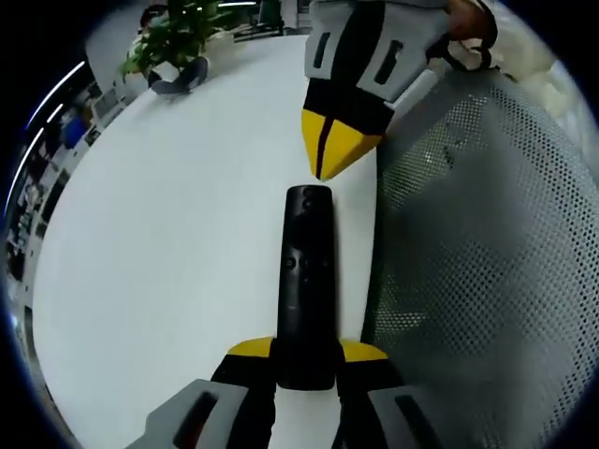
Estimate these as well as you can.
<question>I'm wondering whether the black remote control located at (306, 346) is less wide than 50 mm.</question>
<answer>Yep</answer>
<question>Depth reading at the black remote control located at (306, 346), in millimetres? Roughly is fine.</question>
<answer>Approximately 101 mm</answer>
